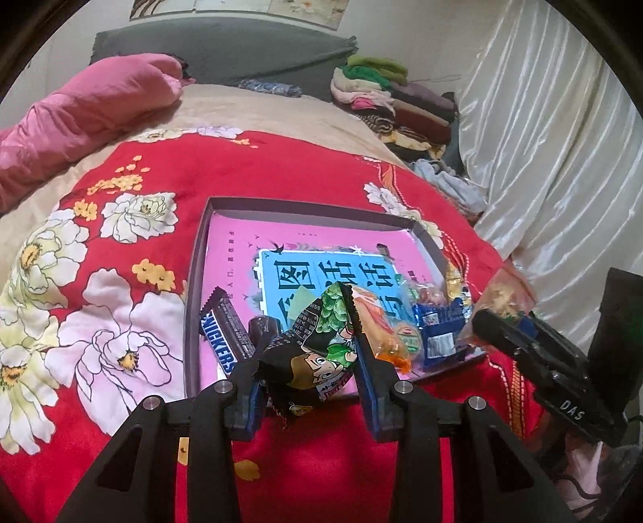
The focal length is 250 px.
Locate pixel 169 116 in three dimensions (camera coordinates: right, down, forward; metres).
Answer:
(-0.475, -0.513, 0.576)

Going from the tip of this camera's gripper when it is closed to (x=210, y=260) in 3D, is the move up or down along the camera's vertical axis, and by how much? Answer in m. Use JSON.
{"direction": "up", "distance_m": 0.049}

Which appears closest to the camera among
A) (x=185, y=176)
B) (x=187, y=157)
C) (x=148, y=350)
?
(x=148, y=350)

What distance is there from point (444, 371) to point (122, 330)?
11.63 inches

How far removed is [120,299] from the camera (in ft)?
0.562

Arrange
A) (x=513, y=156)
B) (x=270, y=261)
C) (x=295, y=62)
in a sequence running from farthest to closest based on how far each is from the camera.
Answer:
(x=295, y=62) > (x=513, y=156) > (x=270, y=261)

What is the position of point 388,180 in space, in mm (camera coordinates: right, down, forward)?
(174, -230, 555)

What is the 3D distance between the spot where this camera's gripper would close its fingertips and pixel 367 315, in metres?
0.069

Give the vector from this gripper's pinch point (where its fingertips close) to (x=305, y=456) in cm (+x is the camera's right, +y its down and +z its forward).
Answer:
(-0.8, 9.3, 1.1)

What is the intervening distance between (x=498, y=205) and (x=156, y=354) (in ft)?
5.408

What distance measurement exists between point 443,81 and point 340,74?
90.5 cm

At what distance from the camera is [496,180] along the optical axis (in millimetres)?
1228

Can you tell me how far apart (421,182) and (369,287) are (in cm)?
49.2

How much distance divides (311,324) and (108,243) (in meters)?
0.226

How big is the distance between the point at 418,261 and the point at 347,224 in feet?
0.375

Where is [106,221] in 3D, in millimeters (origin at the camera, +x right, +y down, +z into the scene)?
(-238, -61, 201)

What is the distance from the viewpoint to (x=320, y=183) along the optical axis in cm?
42.1

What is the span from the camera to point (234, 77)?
1.312 metres

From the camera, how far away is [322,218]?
32.1 centimetres

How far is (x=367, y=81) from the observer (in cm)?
128.4

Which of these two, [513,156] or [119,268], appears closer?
[119,268]

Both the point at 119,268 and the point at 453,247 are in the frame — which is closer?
the point at 119,268

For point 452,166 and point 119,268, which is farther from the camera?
point 452,166

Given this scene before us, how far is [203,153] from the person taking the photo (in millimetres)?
380

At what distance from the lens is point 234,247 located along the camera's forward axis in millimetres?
254

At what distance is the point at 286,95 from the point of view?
4.258 ft

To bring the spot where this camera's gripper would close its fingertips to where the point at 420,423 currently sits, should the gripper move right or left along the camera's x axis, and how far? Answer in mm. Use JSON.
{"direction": "right", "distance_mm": 31}
